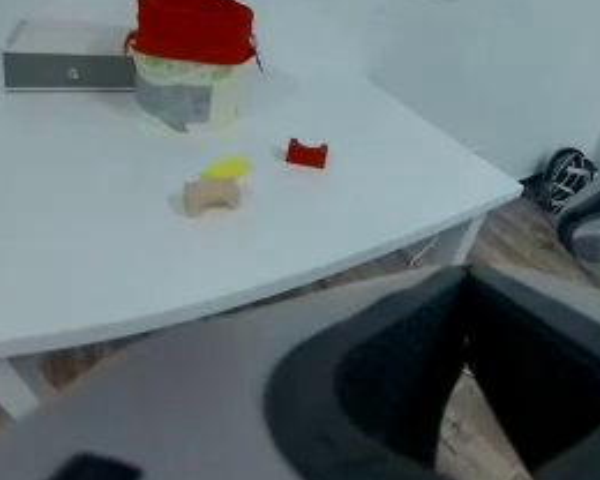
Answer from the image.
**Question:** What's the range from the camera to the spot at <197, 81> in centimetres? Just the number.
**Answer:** 50.5

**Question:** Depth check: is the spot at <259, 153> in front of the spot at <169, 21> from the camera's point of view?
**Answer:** nope

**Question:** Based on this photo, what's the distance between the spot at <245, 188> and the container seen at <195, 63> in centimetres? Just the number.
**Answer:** 19.2

